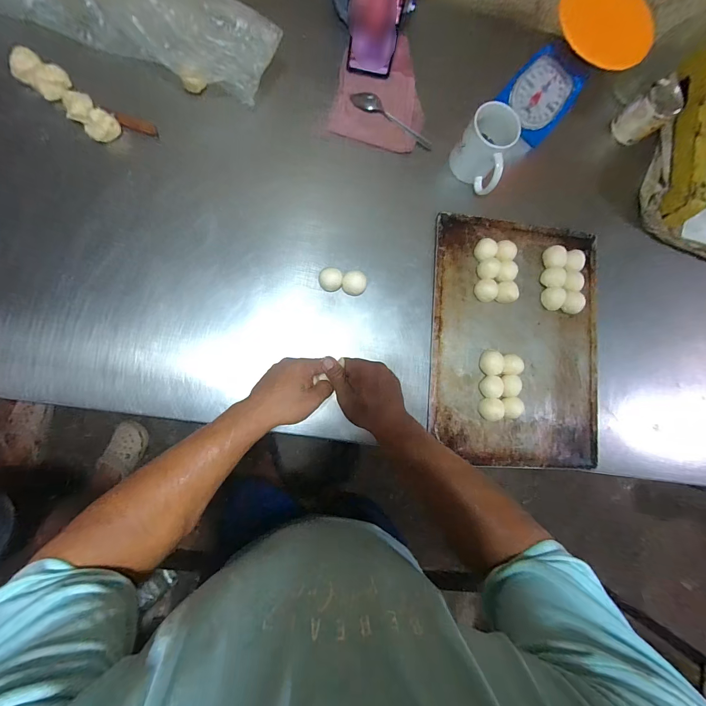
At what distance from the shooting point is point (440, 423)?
572 millimetres

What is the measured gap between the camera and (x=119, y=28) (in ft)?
1.646

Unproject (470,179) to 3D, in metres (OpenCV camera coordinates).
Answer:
(0.217, -0.321, 0.607)

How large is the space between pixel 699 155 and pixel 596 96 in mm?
261

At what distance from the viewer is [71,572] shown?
10.55 inches

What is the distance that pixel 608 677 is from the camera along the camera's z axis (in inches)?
8.43

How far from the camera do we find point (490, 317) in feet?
1.991

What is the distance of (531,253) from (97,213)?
770 mm

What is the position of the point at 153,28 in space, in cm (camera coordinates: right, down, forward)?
(-28.1, -45.8, 46.2)

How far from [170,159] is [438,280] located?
49.9 centimetres

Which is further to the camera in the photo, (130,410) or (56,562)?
(130,410)

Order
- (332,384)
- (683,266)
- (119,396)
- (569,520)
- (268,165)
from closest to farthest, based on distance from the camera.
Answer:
(332,384) < (119,396) < (268,165) < (683,266) < (569,520)

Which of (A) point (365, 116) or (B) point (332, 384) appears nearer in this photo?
(B) point (332, 384)

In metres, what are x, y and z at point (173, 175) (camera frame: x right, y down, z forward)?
(-0.300, -0.295, 0.547)

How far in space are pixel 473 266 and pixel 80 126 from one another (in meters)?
0.698

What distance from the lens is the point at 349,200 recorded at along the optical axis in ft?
1.943

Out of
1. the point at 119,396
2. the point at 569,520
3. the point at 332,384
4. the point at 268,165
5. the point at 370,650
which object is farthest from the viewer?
the point at 569,520

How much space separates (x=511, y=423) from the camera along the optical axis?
1.951ft

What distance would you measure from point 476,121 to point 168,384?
64.9 centimetres

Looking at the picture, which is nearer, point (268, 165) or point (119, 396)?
point (119, 396)

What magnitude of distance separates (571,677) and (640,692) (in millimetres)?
39

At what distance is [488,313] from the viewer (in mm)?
604

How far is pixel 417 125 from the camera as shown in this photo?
609mm
